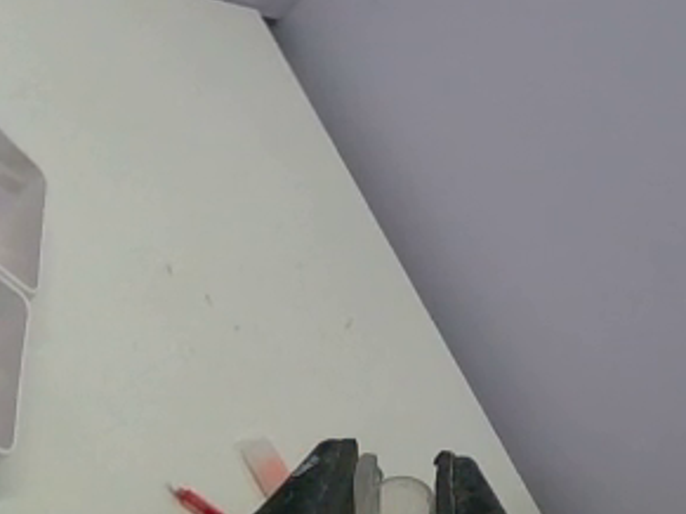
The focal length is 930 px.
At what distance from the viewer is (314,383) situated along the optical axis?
2.365 ft

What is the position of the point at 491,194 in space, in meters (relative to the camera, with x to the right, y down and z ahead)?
(0.143, -0.059, 0.893)

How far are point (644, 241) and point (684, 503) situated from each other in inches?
9.37

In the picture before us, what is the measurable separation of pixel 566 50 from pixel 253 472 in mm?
475

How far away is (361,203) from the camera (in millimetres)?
923

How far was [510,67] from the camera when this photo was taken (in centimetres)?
87.5

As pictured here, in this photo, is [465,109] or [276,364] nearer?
[276,364]

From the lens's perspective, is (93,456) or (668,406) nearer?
(93,456)

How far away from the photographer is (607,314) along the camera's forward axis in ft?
2.716

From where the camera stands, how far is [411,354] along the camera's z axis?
834mm

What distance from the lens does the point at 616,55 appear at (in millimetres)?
813

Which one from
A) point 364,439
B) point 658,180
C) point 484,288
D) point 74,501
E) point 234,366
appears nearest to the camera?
point 74,501

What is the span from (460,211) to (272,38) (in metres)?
0.265

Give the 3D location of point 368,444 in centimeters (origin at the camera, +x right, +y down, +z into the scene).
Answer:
(2.1, 14.8, 72.3)

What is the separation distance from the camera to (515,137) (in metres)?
0.877

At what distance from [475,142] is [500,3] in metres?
0.128

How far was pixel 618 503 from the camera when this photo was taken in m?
0.829

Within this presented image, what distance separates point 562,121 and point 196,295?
37.6cm

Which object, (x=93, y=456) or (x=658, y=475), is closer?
(x=93, y=456)

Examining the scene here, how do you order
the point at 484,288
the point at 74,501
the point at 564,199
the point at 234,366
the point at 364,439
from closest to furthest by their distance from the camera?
the point at 74,501
the point at 234,366
the point at 364,439
the point at 564,199
the point at 484,288

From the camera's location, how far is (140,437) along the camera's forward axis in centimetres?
57.9

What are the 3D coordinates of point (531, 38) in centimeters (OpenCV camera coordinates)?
(17.3, -19.8, 86.2)

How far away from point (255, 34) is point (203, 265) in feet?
1.118
